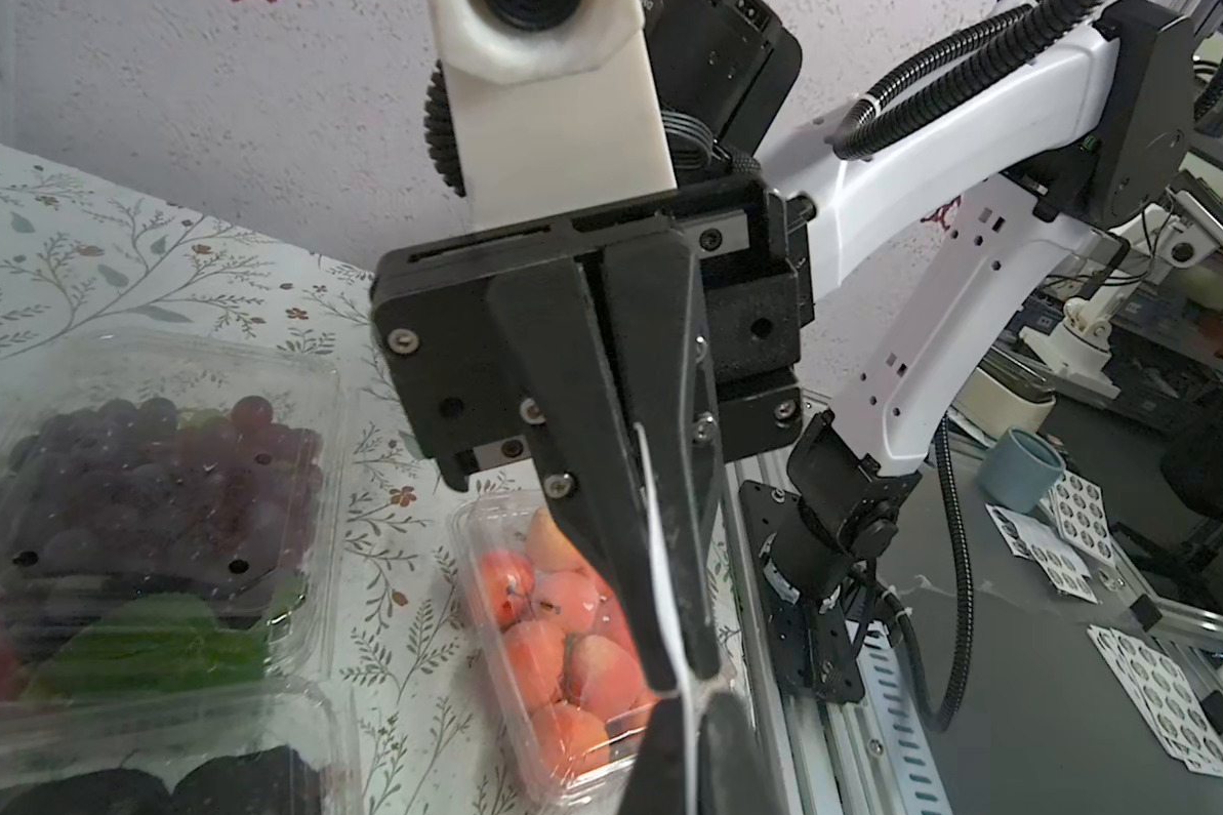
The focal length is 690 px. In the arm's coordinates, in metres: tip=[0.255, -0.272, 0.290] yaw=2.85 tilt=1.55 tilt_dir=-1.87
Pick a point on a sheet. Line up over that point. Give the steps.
Sheet: pixel (667, 600)
Spot straight below the gripper: below the picture
Gap right in the picture ≈ -0.007 m
Gap up in the picture ≈ 0.020 m
Picture right, in the arm's axes = (cos(yaw), sin(yaw)) = (cos(2.85), sin(2.85)) = (-0.958, 0.287)
Picture up, in the arm's axes = (-sin(yaw), cos(yaw)) = (-0.287, -0.958)
Move = gap right × picture right + gap up × picture up = -0.007 × (-0.958, 0.287) + 0.020 × (-0.287, -0.958) = (0.001, -0.021) m
New position = tip + move = (0.255, -0.272) + (0.001, -0.021) = (0.256, -0.293) m
Length of the move = √(0.001² + (-0.021)²) = 0.021 m
Lined up already (within 0.02 m)? 0.021 ≥ 0.02, so no
